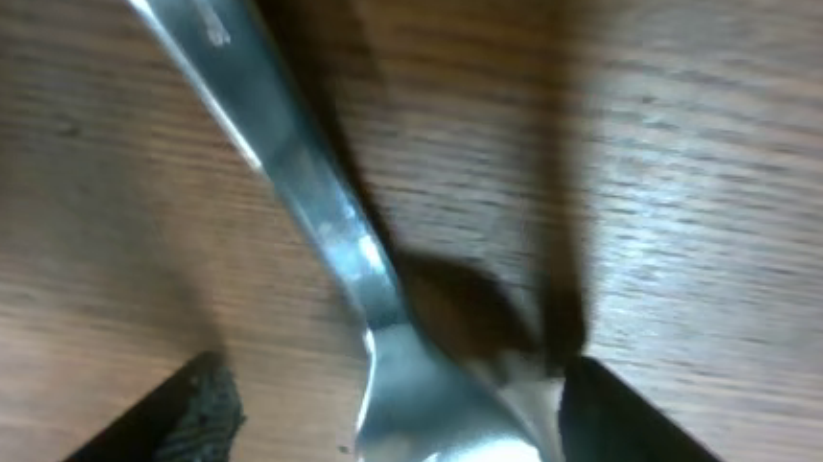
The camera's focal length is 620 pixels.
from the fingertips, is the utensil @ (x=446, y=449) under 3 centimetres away Yes
